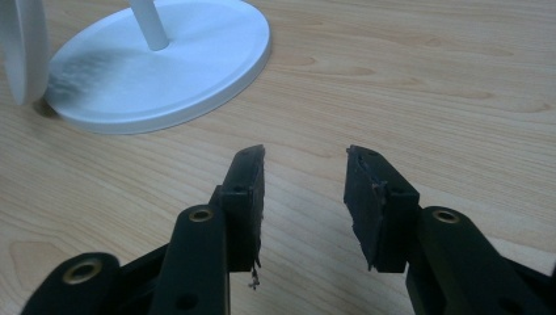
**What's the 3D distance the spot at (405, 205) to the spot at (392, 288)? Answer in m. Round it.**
Roughly 0.08 m in a straight line.

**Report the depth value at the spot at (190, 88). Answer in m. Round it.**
Approximately 0.22 m.

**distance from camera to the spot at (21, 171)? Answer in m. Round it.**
Looks like 0.20 m.

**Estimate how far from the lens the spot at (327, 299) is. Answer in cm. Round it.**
13 cm or so.

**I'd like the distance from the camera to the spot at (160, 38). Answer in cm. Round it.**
Depth: 26 cm.

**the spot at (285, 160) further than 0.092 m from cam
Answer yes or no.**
Yes.

